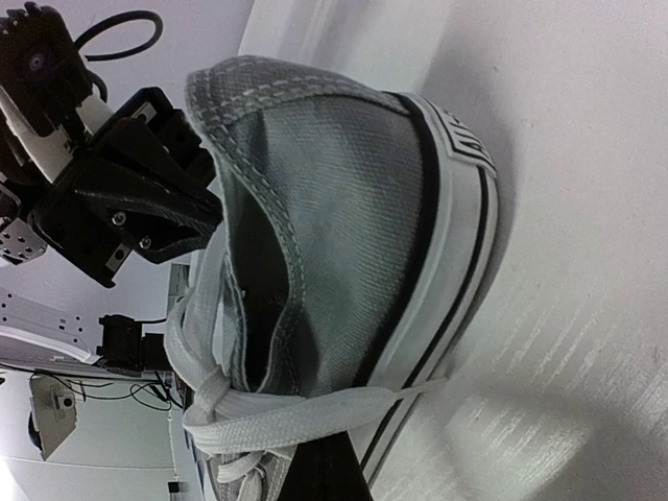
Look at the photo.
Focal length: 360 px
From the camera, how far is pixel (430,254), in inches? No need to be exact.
about 3 inches
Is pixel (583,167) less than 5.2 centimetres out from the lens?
no
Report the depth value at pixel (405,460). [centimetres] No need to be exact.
about 11 centimetres
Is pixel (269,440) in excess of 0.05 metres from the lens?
yes
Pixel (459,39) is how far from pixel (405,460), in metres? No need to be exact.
about 0.14 metres
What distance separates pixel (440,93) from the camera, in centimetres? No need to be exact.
about 11 centimetres
